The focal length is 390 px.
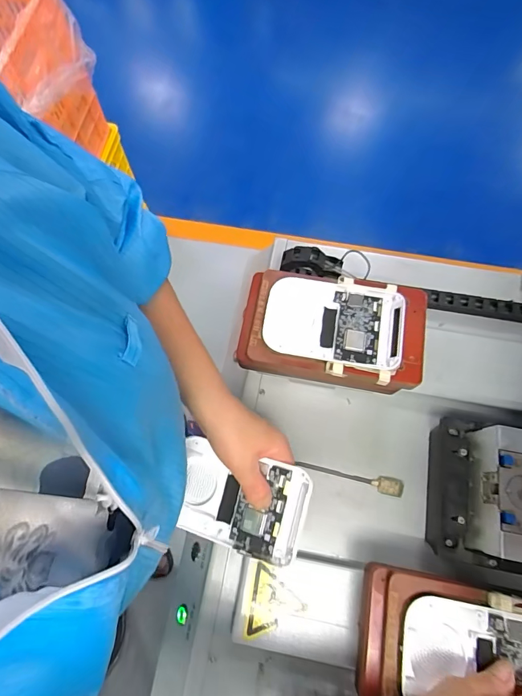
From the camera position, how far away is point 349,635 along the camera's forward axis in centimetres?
42.4

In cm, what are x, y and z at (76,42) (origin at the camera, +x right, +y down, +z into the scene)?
(-52.8, -87.5, 111.3)

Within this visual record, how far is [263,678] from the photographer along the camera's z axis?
1.418 feet

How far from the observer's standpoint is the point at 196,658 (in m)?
0.43

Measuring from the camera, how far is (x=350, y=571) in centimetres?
44.8

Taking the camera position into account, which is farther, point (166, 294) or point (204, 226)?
point (204, 226)

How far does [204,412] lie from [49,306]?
0.20m

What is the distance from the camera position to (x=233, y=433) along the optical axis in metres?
0.38

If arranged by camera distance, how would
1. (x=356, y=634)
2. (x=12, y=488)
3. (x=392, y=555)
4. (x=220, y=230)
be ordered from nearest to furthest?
(x=12, y=488) < (x=356, y=634) < (x=392, y=555) < (x=220, y=230)

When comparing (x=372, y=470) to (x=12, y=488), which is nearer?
(x=12, y=488)

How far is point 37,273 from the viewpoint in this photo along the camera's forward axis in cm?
20.3

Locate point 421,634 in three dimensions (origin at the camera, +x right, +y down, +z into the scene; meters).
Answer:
(0.153, 0.272, 0.369)

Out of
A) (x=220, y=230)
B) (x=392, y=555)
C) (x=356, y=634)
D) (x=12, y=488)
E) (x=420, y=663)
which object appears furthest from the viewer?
(x=220, y=230)

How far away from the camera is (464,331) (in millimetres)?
558

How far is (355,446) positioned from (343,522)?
0.10 meters

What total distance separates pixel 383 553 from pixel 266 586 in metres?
0.15

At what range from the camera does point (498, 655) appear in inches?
14.50

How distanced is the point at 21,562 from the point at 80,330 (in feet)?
0.40

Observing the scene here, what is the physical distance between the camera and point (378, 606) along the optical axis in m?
0.39

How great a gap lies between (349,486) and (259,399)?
0.16 metres

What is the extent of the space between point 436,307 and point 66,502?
1.734 feet

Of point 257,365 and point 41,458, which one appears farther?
point 257,365

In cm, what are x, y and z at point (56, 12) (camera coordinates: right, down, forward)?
(-54.5, -89.2, 103.5)
